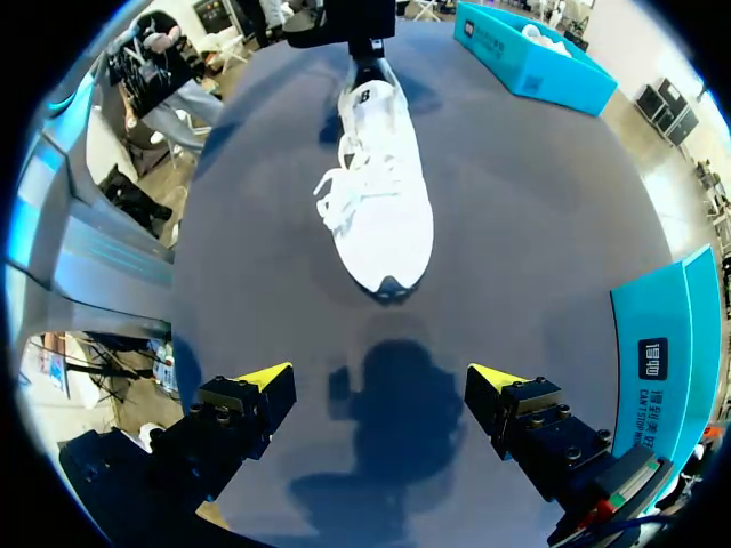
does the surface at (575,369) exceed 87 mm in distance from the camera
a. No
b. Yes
b. Yes
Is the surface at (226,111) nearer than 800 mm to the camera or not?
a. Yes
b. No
a. Yes
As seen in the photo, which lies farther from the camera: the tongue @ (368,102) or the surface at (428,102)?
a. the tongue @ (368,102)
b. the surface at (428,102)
b. the surface at (428,102)
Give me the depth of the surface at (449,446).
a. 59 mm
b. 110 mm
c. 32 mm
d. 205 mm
d. 205 mm
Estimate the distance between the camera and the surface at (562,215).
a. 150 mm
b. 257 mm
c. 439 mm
b. 257 mm
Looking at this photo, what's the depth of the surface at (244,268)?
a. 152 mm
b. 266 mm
b. 266 mm
